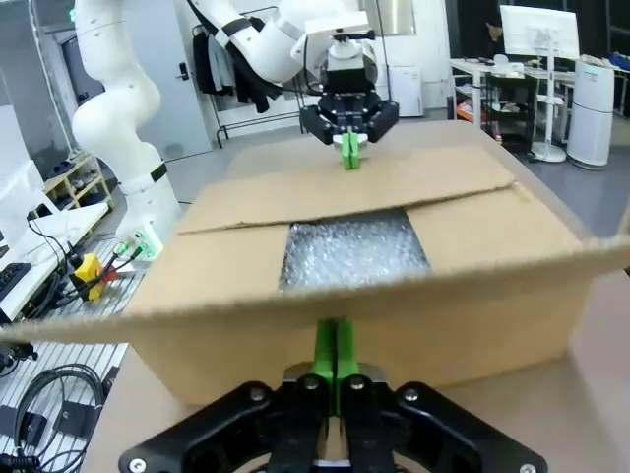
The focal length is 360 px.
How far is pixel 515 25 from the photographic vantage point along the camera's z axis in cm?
199.8

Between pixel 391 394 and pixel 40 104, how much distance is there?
3.768 meters

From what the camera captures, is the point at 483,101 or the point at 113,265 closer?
the point at 113,265

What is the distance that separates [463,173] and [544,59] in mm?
3209

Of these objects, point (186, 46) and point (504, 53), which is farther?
point (186, 46)

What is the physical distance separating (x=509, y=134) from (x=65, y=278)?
310.3cm

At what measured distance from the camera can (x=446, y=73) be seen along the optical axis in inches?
139.28

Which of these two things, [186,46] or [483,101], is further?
[186,46]

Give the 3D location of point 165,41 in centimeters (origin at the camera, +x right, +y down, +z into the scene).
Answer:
(-155.4, -211.9, 299.5)

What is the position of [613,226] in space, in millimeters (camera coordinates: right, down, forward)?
(1866, -123, 1624)

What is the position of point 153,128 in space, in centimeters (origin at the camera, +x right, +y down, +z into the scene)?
(-184.2, -133.0, 355.2)

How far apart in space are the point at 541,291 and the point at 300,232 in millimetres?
204

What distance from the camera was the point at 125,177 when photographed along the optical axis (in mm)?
659

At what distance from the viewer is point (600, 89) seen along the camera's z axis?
181.7 centimetres

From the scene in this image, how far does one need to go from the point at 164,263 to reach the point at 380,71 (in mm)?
3873

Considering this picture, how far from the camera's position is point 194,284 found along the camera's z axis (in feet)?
0.860

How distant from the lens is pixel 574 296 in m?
0.203

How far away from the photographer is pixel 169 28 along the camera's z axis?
291.8 centimetres

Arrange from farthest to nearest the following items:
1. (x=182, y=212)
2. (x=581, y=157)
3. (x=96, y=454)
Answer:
(x=581, y=157), (x=182, y=212), (x=96, y=454)

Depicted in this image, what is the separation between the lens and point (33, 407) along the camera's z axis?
0.441 metres

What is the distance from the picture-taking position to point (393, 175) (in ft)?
1.173

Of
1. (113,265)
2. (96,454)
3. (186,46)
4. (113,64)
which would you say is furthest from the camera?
(186,46)

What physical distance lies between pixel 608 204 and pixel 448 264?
2513 millimetres
